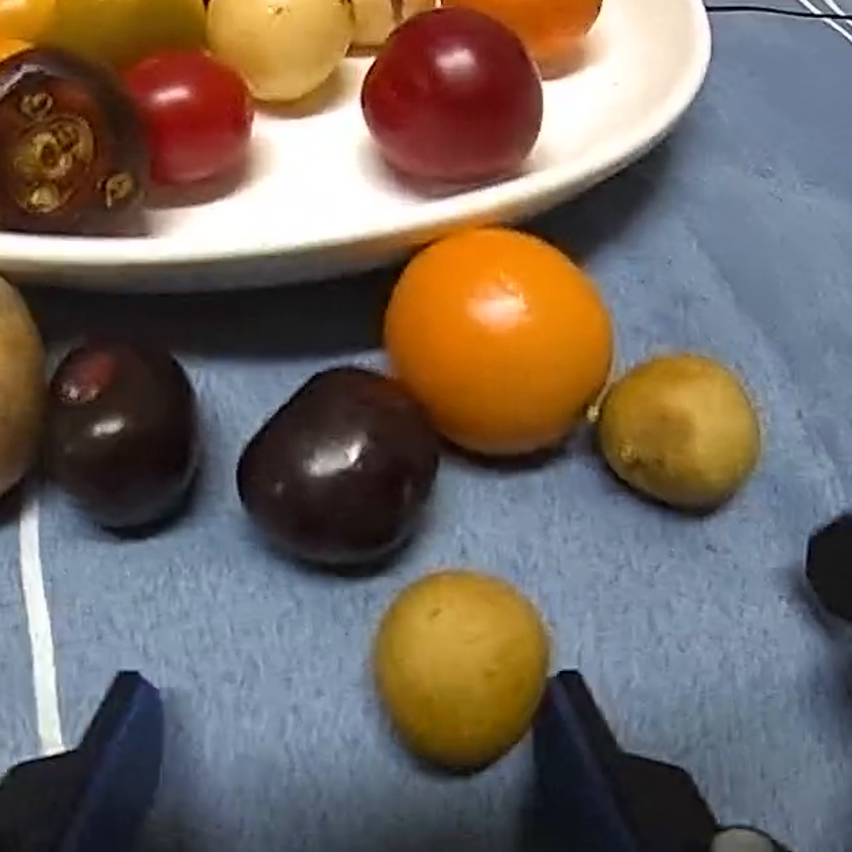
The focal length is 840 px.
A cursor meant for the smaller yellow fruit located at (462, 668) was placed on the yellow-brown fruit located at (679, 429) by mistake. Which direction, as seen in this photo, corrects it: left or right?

left

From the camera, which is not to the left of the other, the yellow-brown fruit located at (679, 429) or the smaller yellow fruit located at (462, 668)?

the yellow-brown fruit

